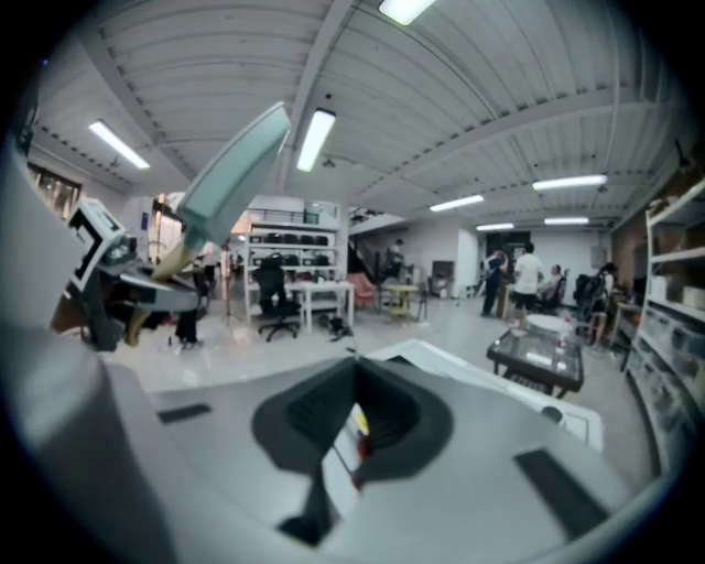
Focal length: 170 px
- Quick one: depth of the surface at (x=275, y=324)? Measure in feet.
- 8.1ft
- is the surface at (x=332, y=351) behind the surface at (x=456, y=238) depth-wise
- no
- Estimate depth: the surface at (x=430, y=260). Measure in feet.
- 19.5ft
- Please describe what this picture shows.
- A wide-angle view from a robotic gripper shows a bright indoor workspace with a pale green-bladed knife held up at the left, while shelves, chairs, tables and several people appear in the background.
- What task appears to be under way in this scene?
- A robotic gripper at the left appears to be holding up a knife with a pale green blade.
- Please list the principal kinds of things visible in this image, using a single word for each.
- Knife, gripper, shelves, chairs, tables, people, lights, ceiling, floor
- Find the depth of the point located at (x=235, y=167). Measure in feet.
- 0.4ft
